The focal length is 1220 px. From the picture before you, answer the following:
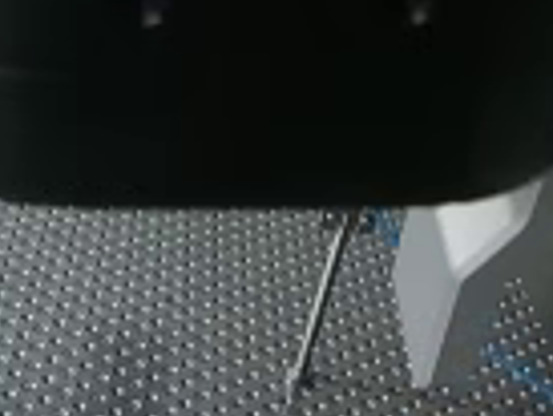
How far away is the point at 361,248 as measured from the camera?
3.010ft

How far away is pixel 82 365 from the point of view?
27.71 inches

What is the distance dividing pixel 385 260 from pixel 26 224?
0.859 ft

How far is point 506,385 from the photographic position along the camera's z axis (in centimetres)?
79.2

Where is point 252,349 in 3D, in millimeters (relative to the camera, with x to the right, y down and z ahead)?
(-14, 87, 761)

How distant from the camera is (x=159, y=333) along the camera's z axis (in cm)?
75.2

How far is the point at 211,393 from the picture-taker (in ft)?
2.33

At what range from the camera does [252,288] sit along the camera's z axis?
828 mm

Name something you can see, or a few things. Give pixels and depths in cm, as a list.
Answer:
- post [324,296]: 71.9 cm

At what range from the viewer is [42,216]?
84.8cm

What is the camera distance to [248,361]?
0.75 m

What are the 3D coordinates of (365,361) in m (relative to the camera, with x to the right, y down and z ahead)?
(0.056, 0.096, 0.779)
